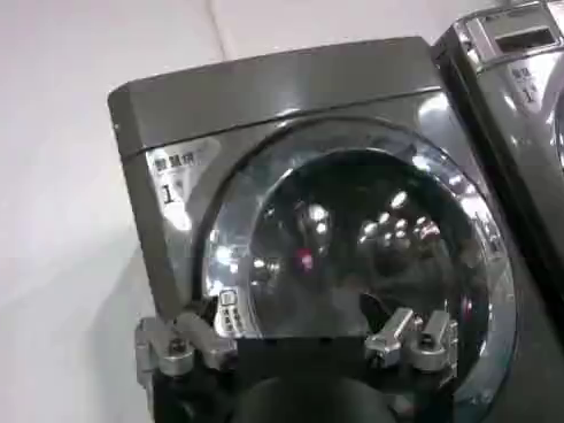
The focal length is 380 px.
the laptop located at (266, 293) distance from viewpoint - can't see any laptop
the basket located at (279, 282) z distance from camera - no basket visible
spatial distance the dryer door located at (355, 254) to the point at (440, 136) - 11.2 inches
